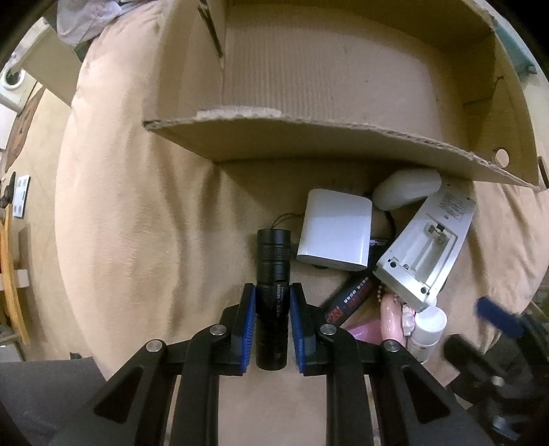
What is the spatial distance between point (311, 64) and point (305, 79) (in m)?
0.02

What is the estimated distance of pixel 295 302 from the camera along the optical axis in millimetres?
99

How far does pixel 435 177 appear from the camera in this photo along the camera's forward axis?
0.351ft

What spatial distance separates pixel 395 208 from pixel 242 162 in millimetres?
111

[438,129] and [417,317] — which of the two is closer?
[417,317]

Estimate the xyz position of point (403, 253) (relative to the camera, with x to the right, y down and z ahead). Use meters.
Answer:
(0.081, 0.012, 0.113)

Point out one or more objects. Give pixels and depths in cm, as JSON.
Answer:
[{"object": "black flashlight", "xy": [272, 274], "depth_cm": 10.9}]

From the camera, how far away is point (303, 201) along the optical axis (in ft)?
0.43

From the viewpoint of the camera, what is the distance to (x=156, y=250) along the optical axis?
0.402ft

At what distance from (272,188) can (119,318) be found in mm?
146

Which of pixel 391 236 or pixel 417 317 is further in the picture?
pixel 391 236

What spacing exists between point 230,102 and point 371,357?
0.17 metres

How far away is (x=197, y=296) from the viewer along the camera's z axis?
0.12 meters

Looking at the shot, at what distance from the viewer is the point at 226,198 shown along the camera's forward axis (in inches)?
5.01

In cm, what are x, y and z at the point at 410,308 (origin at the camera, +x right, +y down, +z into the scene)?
(8.7, 4.7, 10.7)

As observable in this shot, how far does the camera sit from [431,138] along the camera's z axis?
0.439ft

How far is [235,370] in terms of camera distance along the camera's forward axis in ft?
0.21
